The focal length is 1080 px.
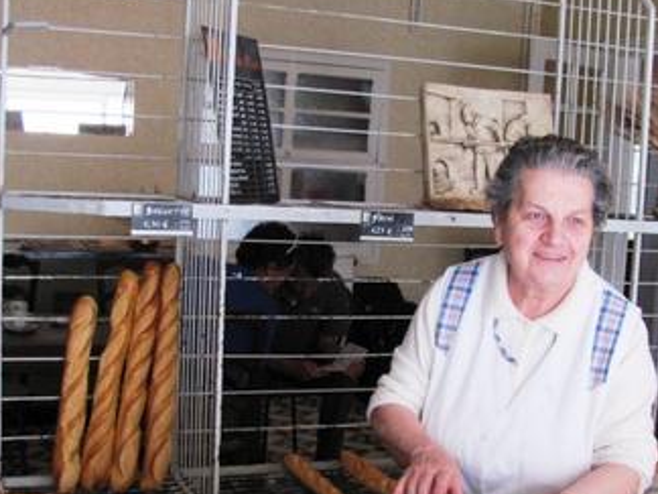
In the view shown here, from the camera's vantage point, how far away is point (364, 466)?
2.36 metres

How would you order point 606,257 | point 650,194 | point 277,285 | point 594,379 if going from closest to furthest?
point 594,379 < point 606,257 < point 277,285 < point 650,194

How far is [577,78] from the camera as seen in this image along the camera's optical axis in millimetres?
2951

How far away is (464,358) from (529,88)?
18.1 ft

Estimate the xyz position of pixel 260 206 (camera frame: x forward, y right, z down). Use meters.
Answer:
(2.37, -0.15, -0.09)

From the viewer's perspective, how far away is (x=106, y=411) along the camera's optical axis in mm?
2411

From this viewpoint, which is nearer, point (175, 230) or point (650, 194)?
point (175, 230)

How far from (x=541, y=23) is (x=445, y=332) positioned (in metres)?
5.90

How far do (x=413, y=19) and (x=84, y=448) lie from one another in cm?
528

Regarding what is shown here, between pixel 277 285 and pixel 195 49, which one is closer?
pixel 195 49

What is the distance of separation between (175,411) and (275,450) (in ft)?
9.78

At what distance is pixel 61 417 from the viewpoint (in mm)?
2362

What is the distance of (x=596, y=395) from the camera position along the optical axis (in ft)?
5.98

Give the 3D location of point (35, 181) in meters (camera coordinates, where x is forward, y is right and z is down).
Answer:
(6.49, -1.73, -0.38)

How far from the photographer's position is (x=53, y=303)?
20.4ft

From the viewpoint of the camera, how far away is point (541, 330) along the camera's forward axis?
73.2 inches

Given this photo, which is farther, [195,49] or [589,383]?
[195,49]

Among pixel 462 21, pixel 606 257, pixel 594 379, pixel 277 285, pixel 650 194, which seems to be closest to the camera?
pixel 594 379

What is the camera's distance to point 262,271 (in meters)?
4.36

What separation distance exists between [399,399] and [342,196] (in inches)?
218

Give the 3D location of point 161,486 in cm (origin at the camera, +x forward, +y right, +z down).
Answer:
(255, -40, 57)

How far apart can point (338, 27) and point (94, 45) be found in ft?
5.10

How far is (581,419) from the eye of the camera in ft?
6.00
